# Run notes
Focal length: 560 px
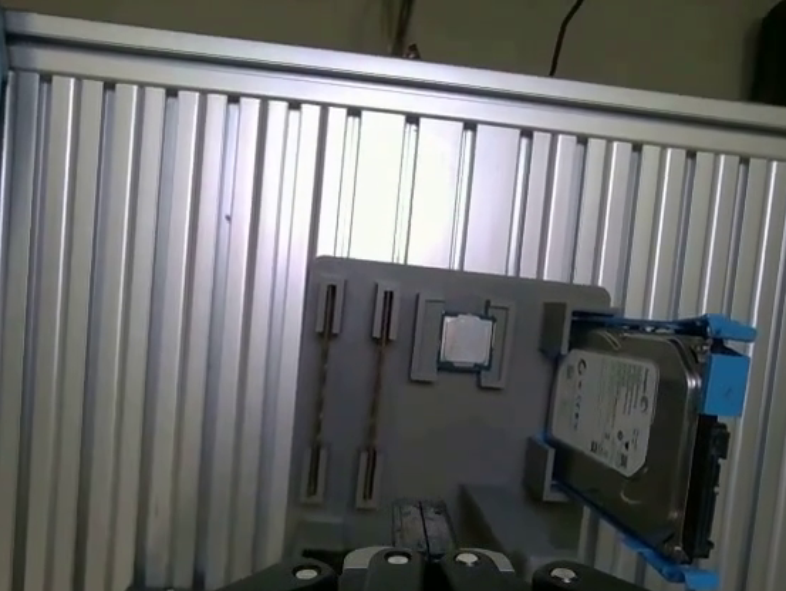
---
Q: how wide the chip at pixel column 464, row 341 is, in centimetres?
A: 3 cm
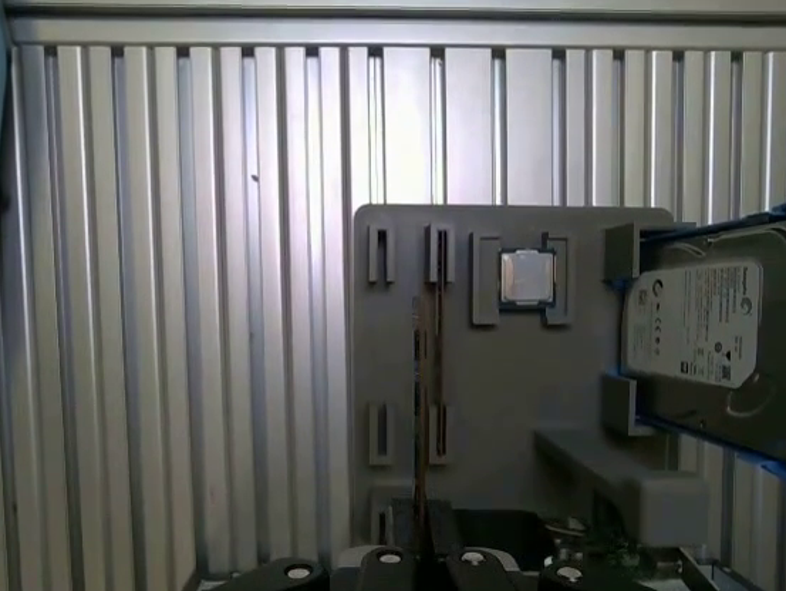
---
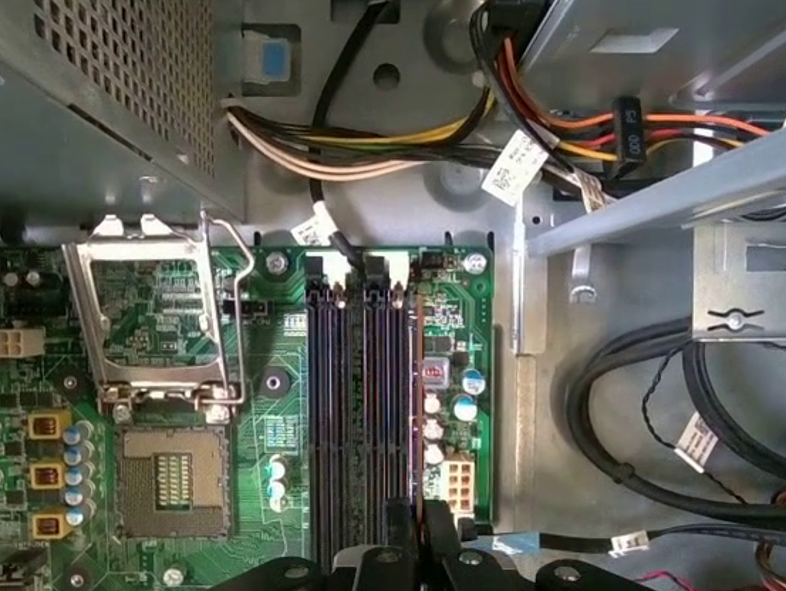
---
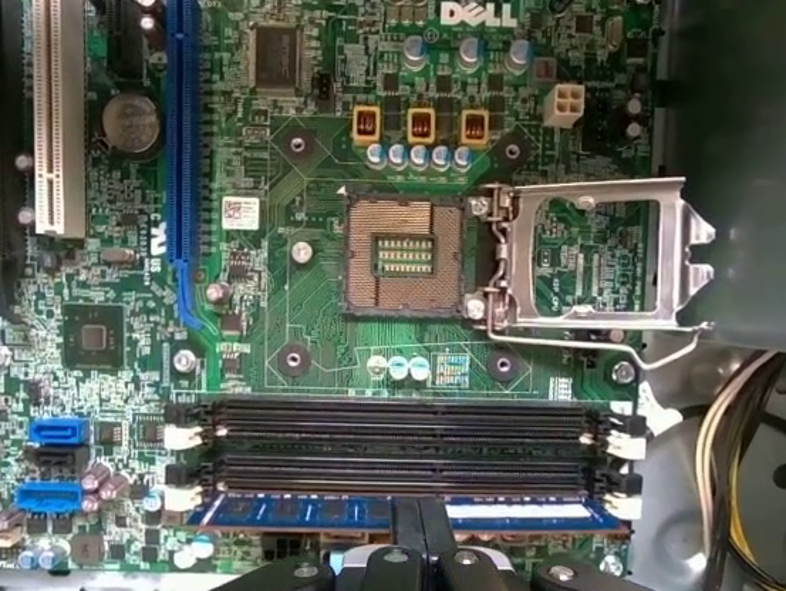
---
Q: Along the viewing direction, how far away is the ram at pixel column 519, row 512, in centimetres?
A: 18 cm
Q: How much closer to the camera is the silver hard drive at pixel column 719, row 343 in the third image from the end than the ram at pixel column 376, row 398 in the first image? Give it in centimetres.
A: 11 cm
